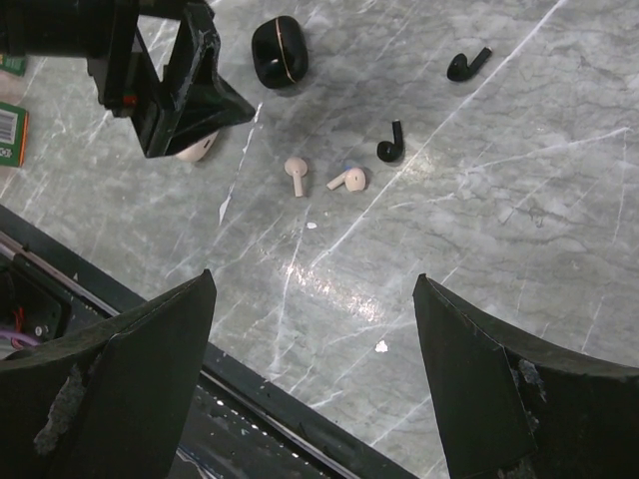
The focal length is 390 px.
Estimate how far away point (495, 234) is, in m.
0.26
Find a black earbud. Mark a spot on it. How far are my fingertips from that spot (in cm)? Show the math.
Where the fingertips would meet: at (312, 286), depth ≈ 14.9 cm
Black earbud: at (460, 72), depth ≈ 26.1 cm
Forward = object depth − fingertip depth = 26.1 − 14.9 = 11.2 cm
Right of the fingertips ≈ 9.5 cm
Down from the fingertips ≈ -12.9 cm
Distance = √(forward² + right² + down²) = √(11.2² + 9.5² + (-12.9)²) = 19.5 cm
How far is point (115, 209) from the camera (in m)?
0.40
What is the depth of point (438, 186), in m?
0.27
